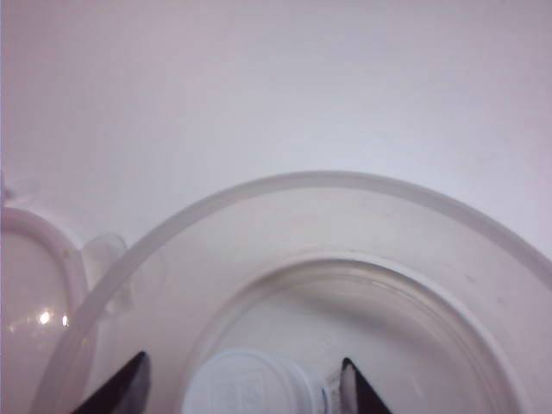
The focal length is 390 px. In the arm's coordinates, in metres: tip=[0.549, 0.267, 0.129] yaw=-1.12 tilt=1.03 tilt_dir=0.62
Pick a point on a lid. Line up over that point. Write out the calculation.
Lid: at (315, 269)
Spot straight below the gripper: (308, 375)
Gap right in the picture ≈ 0.004 m
Gap up in the picture ≈ 0.043 m
Picture right, in the arm's axes = (cos(yaw), sin(yaw)) = (cos(-1.12), sin(-1.12)) = (0.436, -0.900)
Picture up, in the arm's axes = (-sin(yaw), cos(yaw)) = (0.900, 0.436)
Move = gap right · picture right + gap up · picture up = 0.004 · (0.436, -0.900) + 0.043 · (0.900, 0.436) = (0.040, 0.015) m
Target = tip + move = (0.549, 0.267) + (0.040, 0.015) = (0.589, 0.282) m
Distance to move = √(0.040² + 0.015²) = 0.043 m
Already lined up (within 0.02 m)? 0.043 ≥ 0.02, so no
